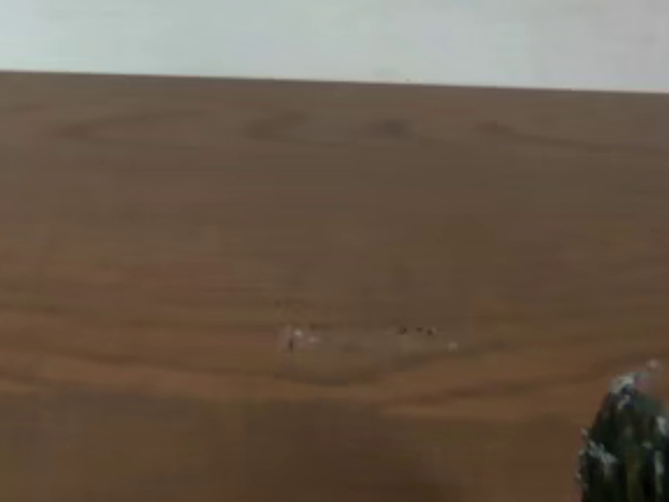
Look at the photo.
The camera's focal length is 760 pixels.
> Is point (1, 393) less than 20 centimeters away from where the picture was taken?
No
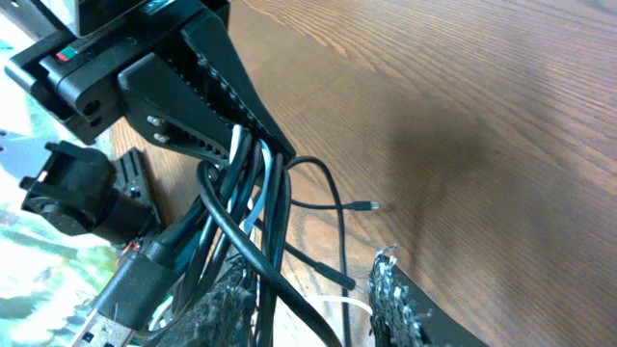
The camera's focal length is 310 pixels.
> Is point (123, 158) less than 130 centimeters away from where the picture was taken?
Yes
